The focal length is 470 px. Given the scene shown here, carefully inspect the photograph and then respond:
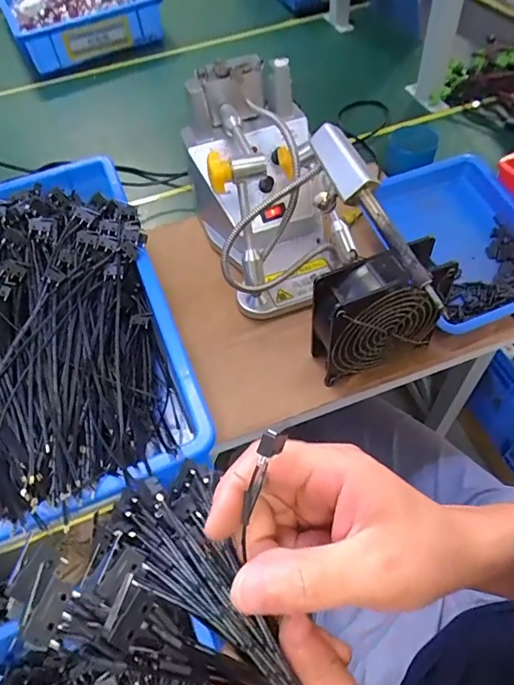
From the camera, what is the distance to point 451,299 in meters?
0.514

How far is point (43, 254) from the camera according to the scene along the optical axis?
18.15 inches

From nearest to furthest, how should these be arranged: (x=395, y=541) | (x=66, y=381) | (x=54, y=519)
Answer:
(x=395, y=541) < (x=54, y=519) < (x=66, y=381)

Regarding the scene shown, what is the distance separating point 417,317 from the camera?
1.396 feet

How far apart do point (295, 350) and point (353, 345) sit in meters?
0.083

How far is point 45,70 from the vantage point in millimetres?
894

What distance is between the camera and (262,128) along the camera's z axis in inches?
21.11

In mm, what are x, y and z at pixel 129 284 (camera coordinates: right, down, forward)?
(-133, -61, 490)

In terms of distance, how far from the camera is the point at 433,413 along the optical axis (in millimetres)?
1087

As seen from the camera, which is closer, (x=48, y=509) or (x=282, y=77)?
(x=48, y=509)

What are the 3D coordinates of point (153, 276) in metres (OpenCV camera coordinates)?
(-0.102, -0.065, 0.465)

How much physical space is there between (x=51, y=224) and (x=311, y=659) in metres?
0.422

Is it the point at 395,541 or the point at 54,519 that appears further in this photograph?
the point at 54,519

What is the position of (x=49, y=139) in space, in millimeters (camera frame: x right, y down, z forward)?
(-397, -389, 898)

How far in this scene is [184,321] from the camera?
51.1cm

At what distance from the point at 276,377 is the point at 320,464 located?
0.842 feet

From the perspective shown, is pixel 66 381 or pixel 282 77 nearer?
pixel 66 381

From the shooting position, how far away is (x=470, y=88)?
0.742 m

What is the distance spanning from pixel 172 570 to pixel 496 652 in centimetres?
31.1

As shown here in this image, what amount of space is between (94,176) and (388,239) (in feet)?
1.265

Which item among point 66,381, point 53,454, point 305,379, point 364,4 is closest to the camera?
point 53,454

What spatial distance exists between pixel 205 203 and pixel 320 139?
0.657ft

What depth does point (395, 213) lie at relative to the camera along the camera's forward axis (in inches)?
23.56
